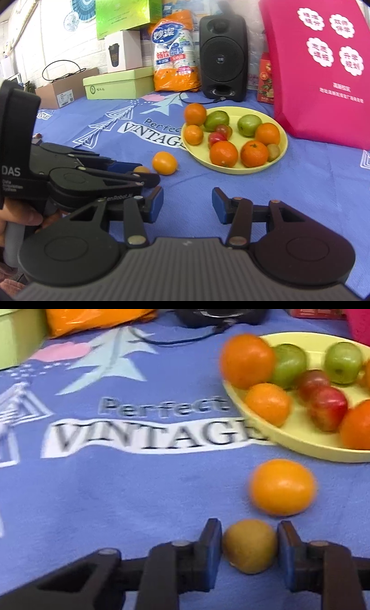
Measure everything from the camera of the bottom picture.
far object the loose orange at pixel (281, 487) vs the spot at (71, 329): the spot at (71, 329)
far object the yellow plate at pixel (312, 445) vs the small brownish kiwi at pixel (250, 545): the yellow plate
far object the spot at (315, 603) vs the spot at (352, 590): the spot at (315, 603)
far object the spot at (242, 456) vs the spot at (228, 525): the spot at (242, 456)
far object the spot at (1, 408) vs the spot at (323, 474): the spot at (1, 408)
